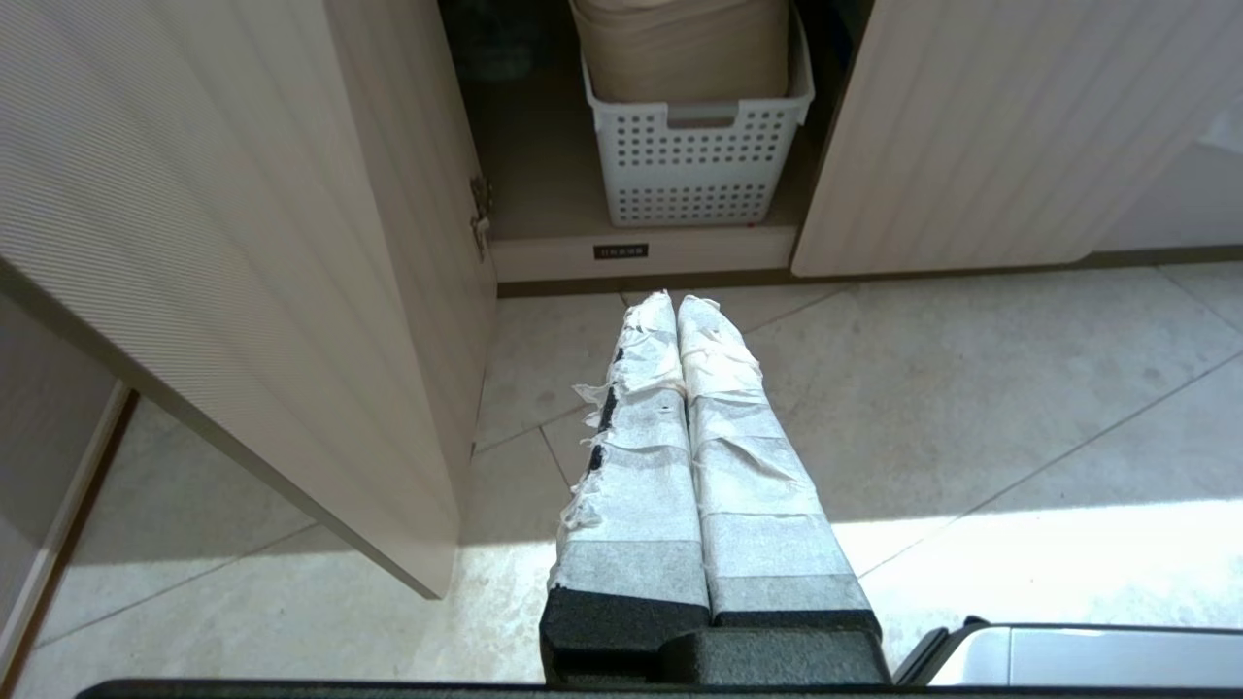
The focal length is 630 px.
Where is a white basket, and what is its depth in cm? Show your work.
Position in the image: (692, 156)
Edge pixels: (599, 150), (807, 109)
Span in the image = sqrt((807 - 599)^2 + (150 - 109)^2) = 212 px
True span: about 24.7 cm
Distance = focal length * true span / span in the image = 630 * 24.7 / 212 = 73.4 cm
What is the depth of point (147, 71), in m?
0.24
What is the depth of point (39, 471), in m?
0.71
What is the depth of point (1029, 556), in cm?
70.8
